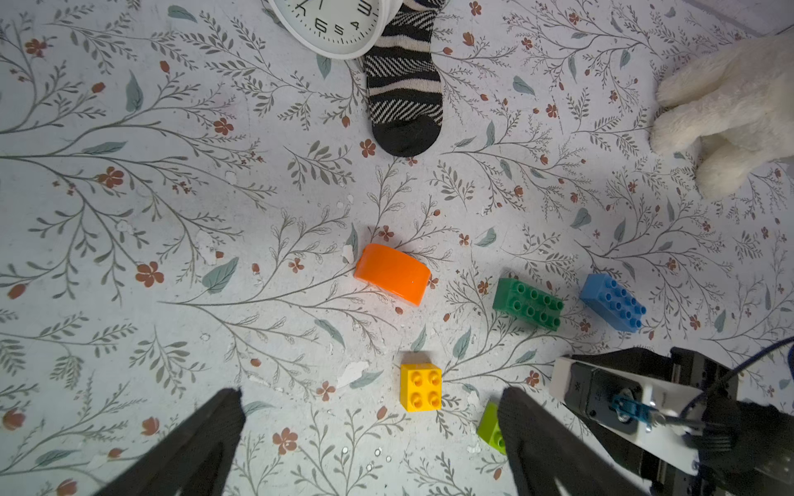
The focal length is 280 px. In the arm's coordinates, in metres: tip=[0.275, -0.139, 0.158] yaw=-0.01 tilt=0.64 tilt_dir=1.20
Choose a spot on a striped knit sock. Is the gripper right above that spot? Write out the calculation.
Striped knit sock: at (403, 79)
Going straight down, the gripper lands at: (334, 329)
Offset right in the picture ≈ 0.063 m
Offset up in the picture ≈ 0.224 m
Picture right, in the arm's axes = (cos(yaw), sin(yaw)) = (cos(-0.01), sin(-0.01)) = (1.000, -0.010)
Picture up, in the arm's axes = (-sin(yaw), cos(yaw)) = (0.010, 1.000)
Move = offset right × picture right + offset up × picture up = 0.063 × (1.000, -0.010) + 0.224 × (0.010, 1.000) = (0.065, 0.223) m
Goal = tip + move = (0.275, -0.139) + (0.065, 0.223) = (0.340, 0.084) m
Distance to move = √(0.065² + 0.223²) = 0.232 m
Lined up (within 0.02 m)? 0.232 ≥ 0.02, so no
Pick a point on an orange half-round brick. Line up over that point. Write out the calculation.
Orange half-round brick: at (390, 269)
Going straight down, the gripper lands at: (334, 329)
Offset right in the picture ≈ 0.041 m
Offset up in the picture ≈ 0.048 m
Picture right, in the arm's axes = (cos(yaw), sin(yaw)) = (cos(-0.01), sin(-0.01)) = (1.000, -0.010)
Picture up, in the arm's axes = (-sin(yaw), cos(yaw)) = (0.010, 1.000)
Move = offset right × picture right + offset up × picture up = 0.041 × (1.000, -0.010) + 0.048 × (0.010, 1.000) = (0.041, 0.048) m
Goal = tip + move = (0.275, -0.139) + (0.041, 0.048) = (0.316, -0.091) m
Distance to move = √(0.041² + 0.048²) = 0.063 m
Lined up already (within 0.02 m)? 0.063 ≥ 0.02, so no
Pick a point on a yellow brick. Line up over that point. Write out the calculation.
Yellow brick: at (420, 377)
Going straight down, the gripper lands at: (334, 329)
Offset right in the picture ≈ 0.071 m
Offset up in the picture ≈ -0.037 m
Picture right, in the arm's axes = (cos(yaw), sin(yaw)) = (cos(-0.01), sin(-0.01)) = (1.000, -0.010)
Picture up, in the arm's axes = (-sin(yaw), cos(yaw)) = (0.010, 1.000)
Move = offset right × picture right + offset up × picture up = 0.071 × (1.000, -0.010) + (-0.037) × (0.010, 1.000) = (0.071, -0.038) m
Goal = tip + move = (0.275, -0.139) + (0.071, -0.038) = (0.346, -0.177) m
Distance to move = √(0.071² + (-0.038)²) = 0.081 m
Lined up already (within 0.02 m)? 0.081 ≥ 0.02, so no
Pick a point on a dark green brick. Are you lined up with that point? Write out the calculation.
Dark green brick: at (519, 298)
Going straight down, the gripper lands at: (334, 329)
Offset right in the picture ≈ 0.179 m
Offset up in the picture ≈ 0.023 m
Picture right, in the arm's axes = (cos(yaw), sin(yaw)) = (cos(-0.01), sin(-0.01)) = (1.000, -0.010)
Picture up, in the arm's axes = (-sin(yaw), cos(yaw)) = (0.010, 1.000)
Move = offset right × picture right + offset up × picture up = 0.179 × (1.000, -0.010) + 0.023 × (0.010, 1.000) = (0.179, 0.021) m
Goal = tip + move = (0.275, -0.139) + (0.179, 0.021) = (0.454, -0.118) m
Distance to move = √(0.179² + 0.021²) = 0.180 m
Lined up (within 0.02 m)? 0.180 ≥ 0.02, so no
